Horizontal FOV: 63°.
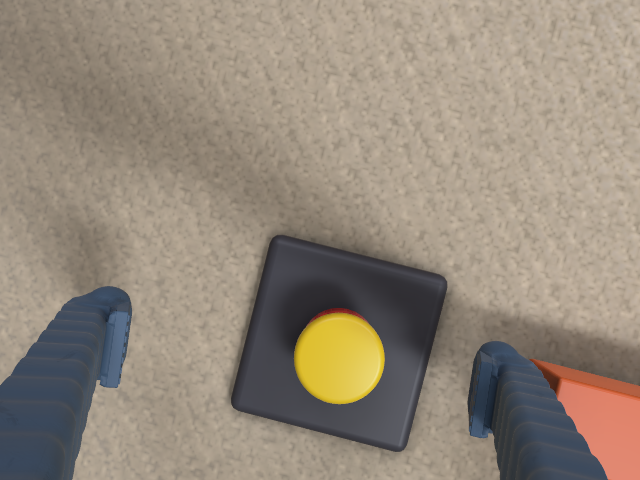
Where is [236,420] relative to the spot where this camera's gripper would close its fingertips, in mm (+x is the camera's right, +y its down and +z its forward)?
(-45, 55, 51)

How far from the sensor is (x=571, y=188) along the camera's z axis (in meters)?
0.339

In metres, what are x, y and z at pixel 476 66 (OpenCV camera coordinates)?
(0.103, -0.114, 0.340)

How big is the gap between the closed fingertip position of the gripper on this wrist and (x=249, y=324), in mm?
58

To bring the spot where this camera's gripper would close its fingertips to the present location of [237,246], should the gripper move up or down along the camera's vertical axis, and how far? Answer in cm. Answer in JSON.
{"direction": "up", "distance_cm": 6.1}

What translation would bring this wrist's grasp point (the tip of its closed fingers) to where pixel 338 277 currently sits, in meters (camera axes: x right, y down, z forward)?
(0.022, -0.041, 0.037)

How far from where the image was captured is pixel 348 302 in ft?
1.092

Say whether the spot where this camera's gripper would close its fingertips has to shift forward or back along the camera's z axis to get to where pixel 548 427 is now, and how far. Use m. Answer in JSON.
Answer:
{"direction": "back", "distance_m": 0.121}

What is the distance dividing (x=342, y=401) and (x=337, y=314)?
4.9cm

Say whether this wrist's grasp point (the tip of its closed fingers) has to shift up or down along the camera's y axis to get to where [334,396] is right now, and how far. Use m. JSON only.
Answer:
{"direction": "down", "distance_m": 0.023}

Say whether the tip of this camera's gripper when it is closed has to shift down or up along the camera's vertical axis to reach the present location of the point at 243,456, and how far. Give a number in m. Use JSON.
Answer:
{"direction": "down", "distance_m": 0.079}

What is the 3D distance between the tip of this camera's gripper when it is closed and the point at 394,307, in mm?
72

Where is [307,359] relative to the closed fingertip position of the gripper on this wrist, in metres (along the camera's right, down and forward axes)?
(0.003, 0.002, -0.002)

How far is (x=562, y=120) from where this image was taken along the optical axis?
0.339 meters

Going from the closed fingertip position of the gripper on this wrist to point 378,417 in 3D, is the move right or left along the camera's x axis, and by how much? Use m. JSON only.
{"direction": "right", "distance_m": 0.048}

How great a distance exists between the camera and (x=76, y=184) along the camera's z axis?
348 mm

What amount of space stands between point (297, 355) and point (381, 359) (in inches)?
1.87

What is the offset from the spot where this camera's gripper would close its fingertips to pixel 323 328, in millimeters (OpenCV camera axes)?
(12, -15, -2)

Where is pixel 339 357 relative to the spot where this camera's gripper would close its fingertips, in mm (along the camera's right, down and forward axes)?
(21, 1, -2)

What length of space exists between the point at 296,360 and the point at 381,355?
1.90 inches
